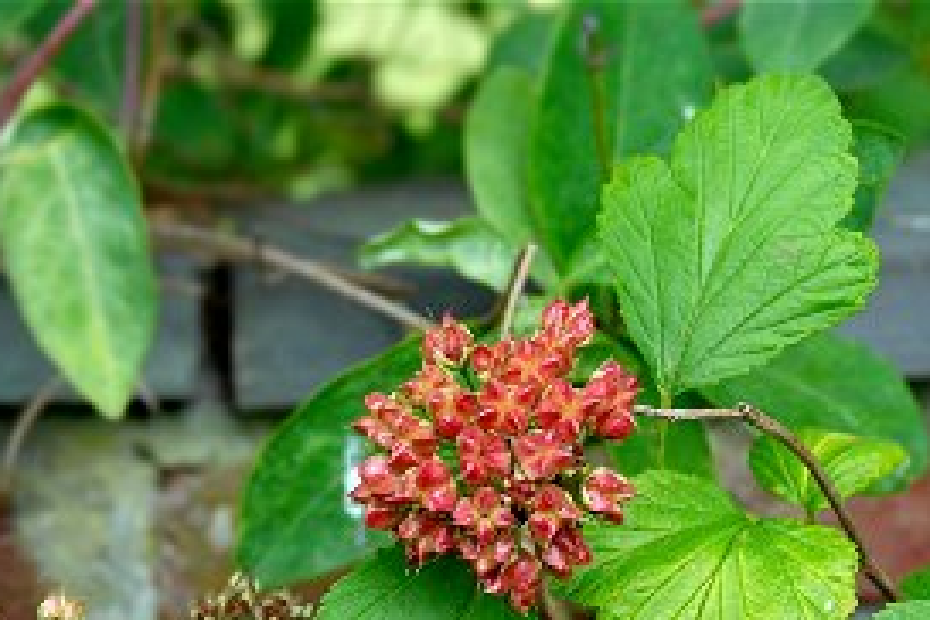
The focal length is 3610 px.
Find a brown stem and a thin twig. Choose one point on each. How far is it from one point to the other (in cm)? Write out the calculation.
Brown stem: pixel (805, 461), depth ≈ 70.1 cm
Thin twig: pixel (291, 267), depth ≈ 94.5 cm
Offset across the image ≈ 13.1 cm
Depth offset = 94.5 − 70.1 = 24.4 cm
Distance = √(offset across the image² + depth offset²) = √(13.1² + 24.4²) = 27.7 cm
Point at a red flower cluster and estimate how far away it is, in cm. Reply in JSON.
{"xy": [499, 454], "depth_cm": 64.7}
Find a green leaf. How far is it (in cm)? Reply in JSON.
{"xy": [740, 233], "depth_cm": 70.0}
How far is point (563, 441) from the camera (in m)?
0.651
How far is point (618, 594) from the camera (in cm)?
68.3
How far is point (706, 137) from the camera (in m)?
0.707
